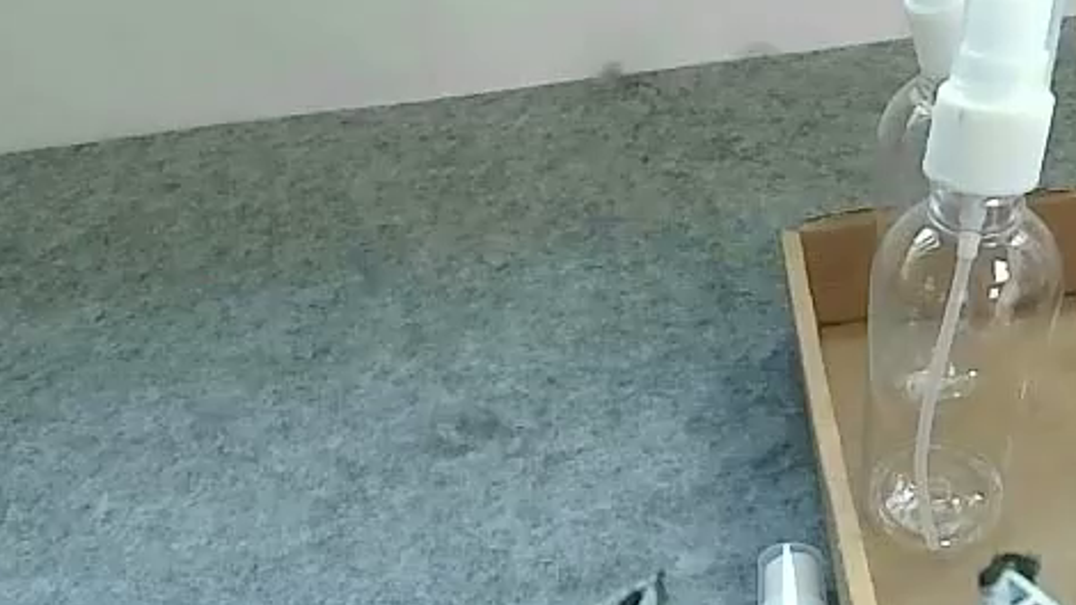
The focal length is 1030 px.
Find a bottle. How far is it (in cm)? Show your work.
Location: (964, 269)
Edges: (896, 224), (1061, 270)
Apparent span = sqrt((1061 - 896)^2 + (270 - 224)^2) = 171 px
Physical span: about 3.8 cm
Depth = focal length * physical span / apparent span = 1030 * 3.8 / 171 = 22.9 cm
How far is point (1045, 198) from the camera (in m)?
0.307
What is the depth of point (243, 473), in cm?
32.6
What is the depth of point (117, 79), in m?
0.446
